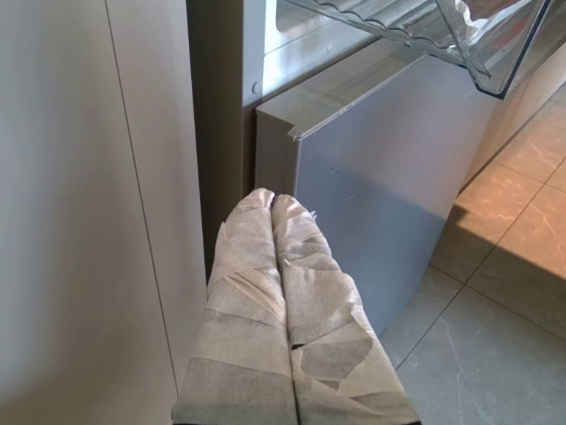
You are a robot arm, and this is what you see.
How far does point [88, 48] lie from the point of view of this shot? Measure in mm.
=> Its depth is about 277mm.
Pick the farther one: point [474, 122] or point [534, 323].
=> point [534, 323]
distance from point [534, 323] to point [88, 48]? Measure in mm.
=> Roughly 1318mm.
How far does the camera sit from point [366, 23]? Measure in mm.
=> Around 445mm.
Which one is more distant from the lens: point [151, 73] or point [64, 342]?
=> Point [64, 342], I'd say.
